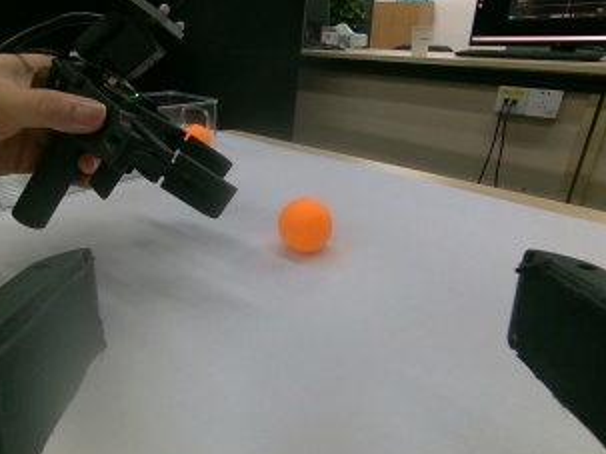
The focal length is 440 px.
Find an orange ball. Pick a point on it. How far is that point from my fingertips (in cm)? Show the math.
Where the fingertips would meet: pixel (297, 260), depth ≈ 11.2 cm
Orange ball: pixel (303, 219), depth ≈ 30.4 cm
Ahead = object depth - fingertip depth = 30.4 - 11.2 = 19.2 cm
Right of the fingertips ≈ 1.9 cm
Down from the fingertips ≈ -1.8 cm
Straight-line distance = √(ahead² + right² + down²) = √(19.2² + 1.9² + (-1.8)²) = 19.4 cm
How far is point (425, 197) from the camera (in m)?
0.429
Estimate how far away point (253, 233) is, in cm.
35.3
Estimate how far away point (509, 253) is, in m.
0.323
